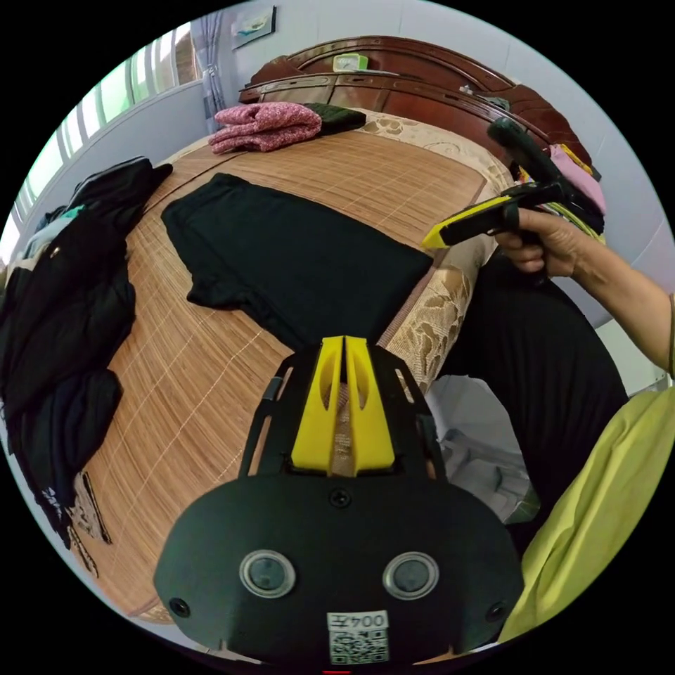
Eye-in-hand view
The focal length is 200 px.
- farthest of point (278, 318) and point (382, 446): point (278, 318)
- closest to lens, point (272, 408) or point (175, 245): point (272, 408)
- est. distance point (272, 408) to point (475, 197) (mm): 550
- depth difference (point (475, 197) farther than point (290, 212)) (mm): 72
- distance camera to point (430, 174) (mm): 339
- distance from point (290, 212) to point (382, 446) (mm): 298
